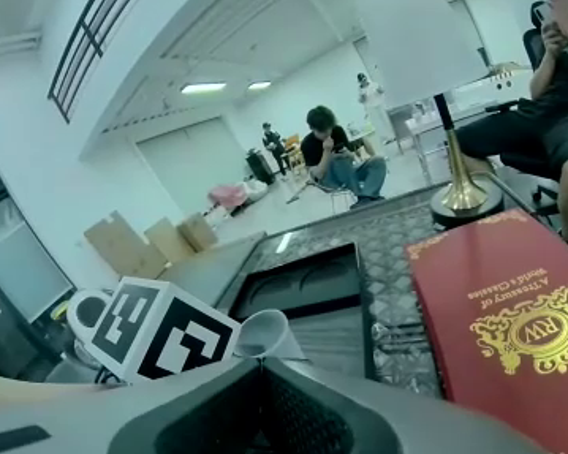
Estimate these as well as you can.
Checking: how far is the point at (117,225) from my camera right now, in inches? Approx. 126.3in.
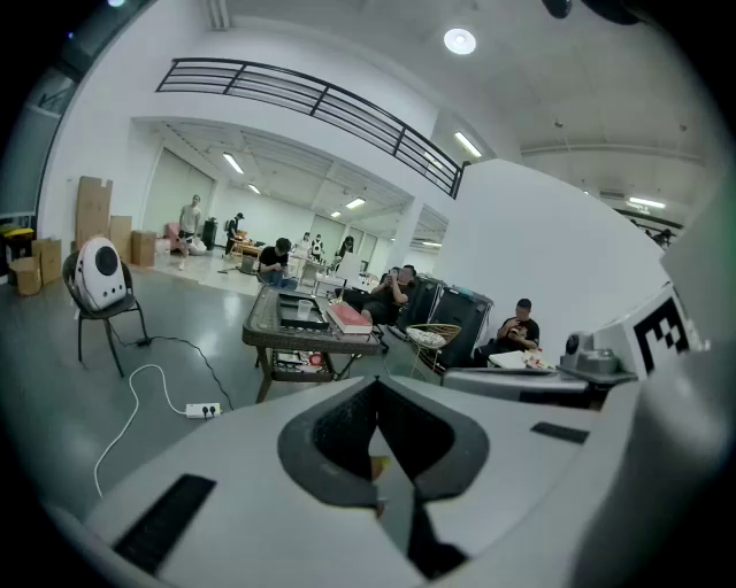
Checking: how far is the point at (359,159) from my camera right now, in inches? Approx. 90.6in.
